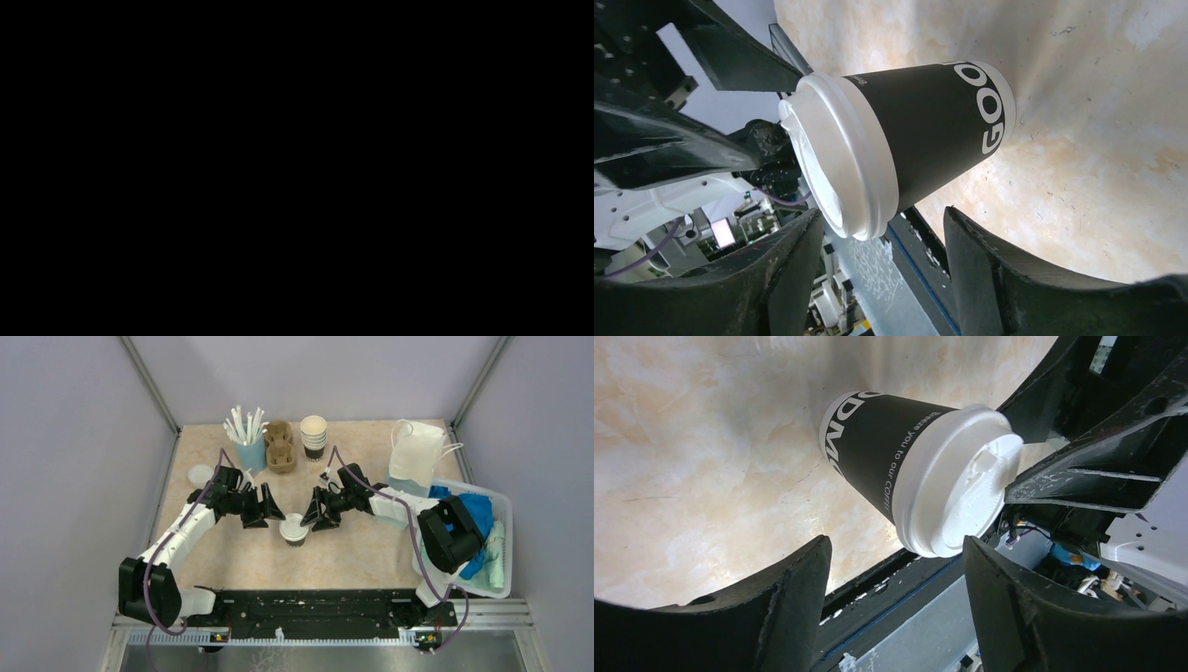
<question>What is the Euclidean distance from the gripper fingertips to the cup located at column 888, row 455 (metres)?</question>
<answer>0.045 metres</answer>
